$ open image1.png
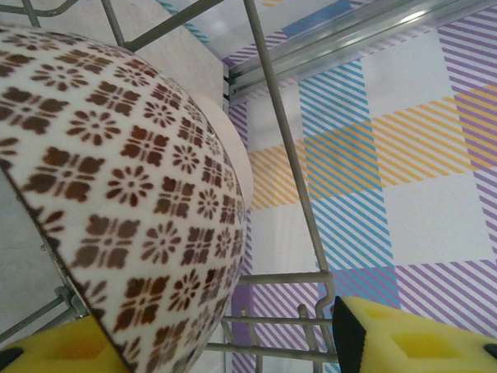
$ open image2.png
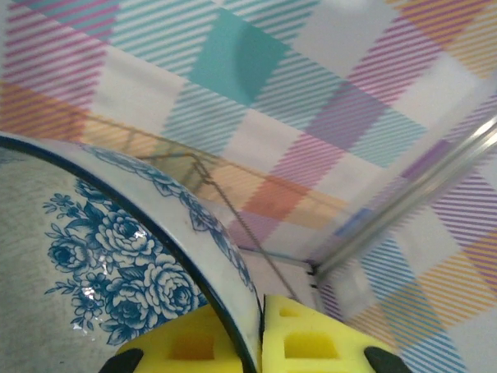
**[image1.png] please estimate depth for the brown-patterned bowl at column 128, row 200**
5.1 centimetres

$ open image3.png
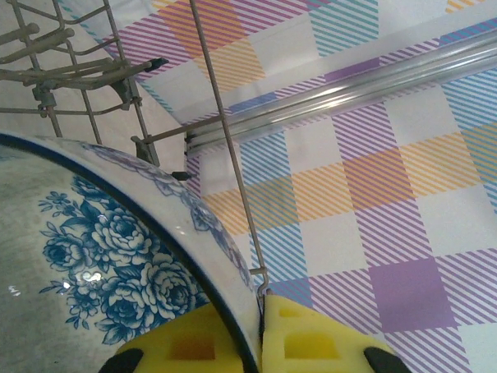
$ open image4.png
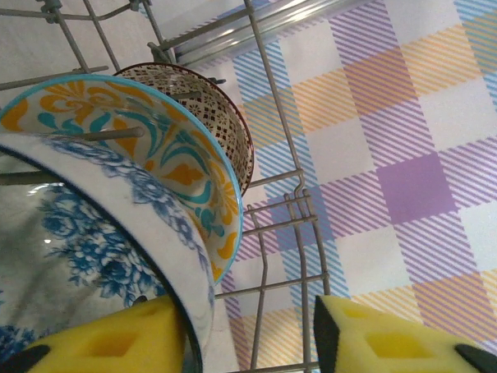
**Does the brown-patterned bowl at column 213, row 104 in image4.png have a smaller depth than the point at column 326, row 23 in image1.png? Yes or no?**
Yes

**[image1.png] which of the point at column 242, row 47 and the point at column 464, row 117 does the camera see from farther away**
The point at column 242, row 47

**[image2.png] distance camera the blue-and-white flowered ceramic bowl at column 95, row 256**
12.8 centimetres

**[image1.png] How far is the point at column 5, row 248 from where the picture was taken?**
16.3 centimetres

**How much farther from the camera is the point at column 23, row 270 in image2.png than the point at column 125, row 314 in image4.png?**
4.1 centimetres

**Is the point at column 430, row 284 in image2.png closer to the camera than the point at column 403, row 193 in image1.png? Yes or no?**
No

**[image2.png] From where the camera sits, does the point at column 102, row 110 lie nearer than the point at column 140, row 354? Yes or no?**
No

